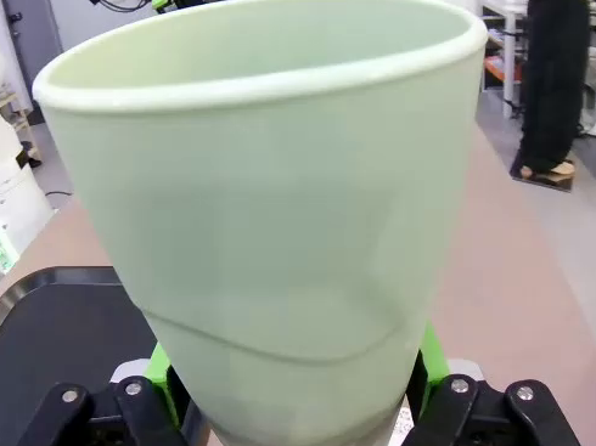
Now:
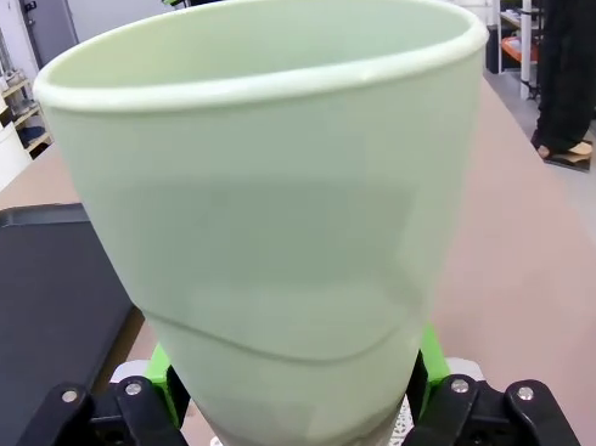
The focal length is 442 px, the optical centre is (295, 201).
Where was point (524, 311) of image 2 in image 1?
[529, 369]
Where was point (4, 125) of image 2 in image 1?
[21, 167]
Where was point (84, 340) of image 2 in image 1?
hidden
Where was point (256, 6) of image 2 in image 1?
moved
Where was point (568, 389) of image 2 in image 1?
hidden
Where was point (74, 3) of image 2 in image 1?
[60, 16]
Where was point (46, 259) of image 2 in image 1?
[109, 324]
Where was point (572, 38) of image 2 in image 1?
[555, 63]
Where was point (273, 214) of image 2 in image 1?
moved
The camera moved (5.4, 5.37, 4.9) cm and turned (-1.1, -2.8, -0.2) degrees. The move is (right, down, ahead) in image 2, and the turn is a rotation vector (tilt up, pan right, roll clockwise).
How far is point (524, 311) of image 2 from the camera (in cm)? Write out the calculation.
Match in image 1: (529, 369)
Lens distortion: too large to triangulate
Estimated depth ≈ 20.7 cm
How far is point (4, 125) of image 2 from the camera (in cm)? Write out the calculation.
Match in image 1: (21, 167)
Lens distortion: too large to triangulate
Estimated depth ≈ 61.9 cm
